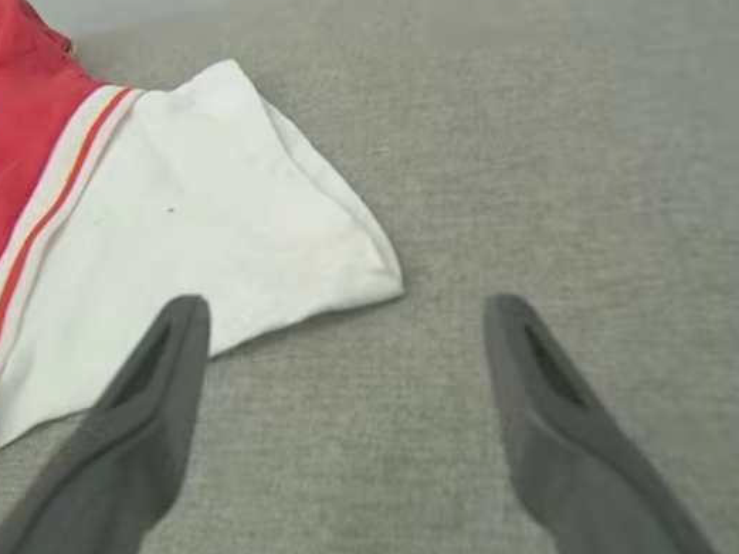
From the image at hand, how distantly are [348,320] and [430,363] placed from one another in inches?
1.00

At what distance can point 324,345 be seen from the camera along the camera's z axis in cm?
17.0

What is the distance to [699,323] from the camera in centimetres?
15.1

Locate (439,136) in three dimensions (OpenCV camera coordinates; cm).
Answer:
(2.1, -4.3, 21.4)

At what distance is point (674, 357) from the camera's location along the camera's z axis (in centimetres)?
14.7

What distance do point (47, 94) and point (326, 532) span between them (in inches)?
8.30

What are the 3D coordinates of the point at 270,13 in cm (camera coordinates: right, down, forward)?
(-4.7, -12.4, 32.3)

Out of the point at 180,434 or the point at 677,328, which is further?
the point at 677,328

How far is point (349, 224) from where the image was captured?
18.4 cm

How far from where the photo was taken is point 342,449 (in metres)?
0.15

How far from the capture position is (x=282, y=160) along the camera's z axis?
218 millimetres

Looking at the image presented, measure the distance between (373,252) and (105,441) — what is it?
10.4 cm

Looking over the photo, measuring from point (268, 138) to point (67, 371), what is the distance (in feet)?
0.32

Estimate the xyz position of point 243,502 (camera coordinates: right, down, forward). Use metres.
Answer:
(-0.027, 0.049, 0.149)

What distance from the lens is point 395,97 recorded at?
0.24m

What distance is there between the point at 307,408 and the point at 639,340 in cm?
7.5

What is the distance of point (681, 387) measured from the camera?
0.14 meters

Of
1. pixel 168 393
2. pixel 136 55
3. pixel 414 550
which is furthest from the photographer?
pixel 136 55

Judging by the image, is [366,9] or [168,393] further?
[366,9]

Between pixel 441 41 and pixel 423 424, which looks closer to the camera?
pixel 423 424

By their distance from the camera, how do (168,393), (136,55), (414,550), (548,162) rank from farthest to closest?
(136,55)
(548,162)
(414,550)
(168,393)

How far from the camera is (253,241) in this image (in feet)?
0.64

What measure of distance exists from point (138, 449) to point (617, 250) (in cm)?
12.8
